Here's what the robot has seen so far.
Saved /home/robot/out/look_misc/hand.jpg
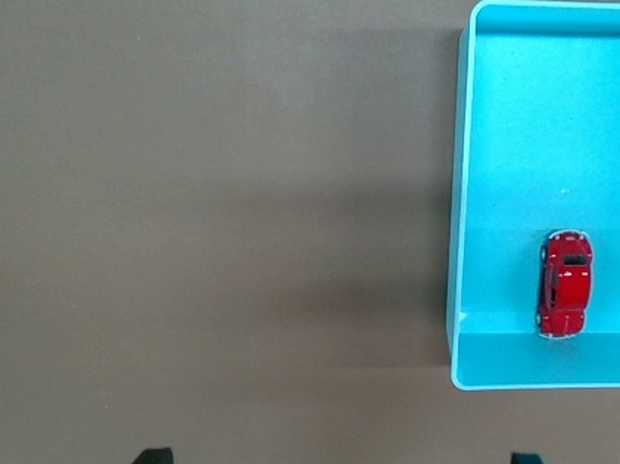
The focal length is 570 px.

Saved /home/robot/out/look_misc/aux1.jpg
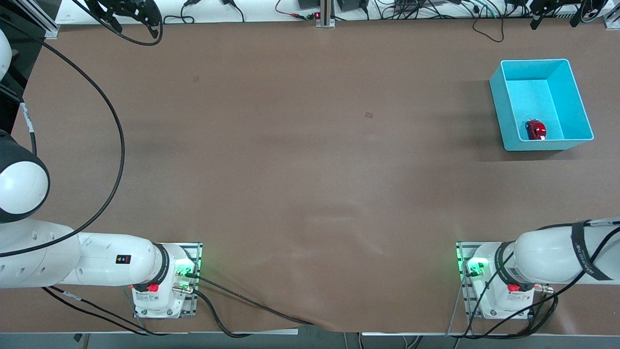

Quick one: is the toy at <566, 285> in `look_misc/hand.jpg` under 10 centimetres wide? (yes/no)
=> yes
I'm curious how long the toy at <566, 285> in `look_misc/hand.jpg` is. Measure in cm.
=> 10.5 centimetres
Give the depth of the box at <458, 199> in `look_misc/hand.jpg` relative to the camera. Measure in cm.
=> 48.6 centimetres
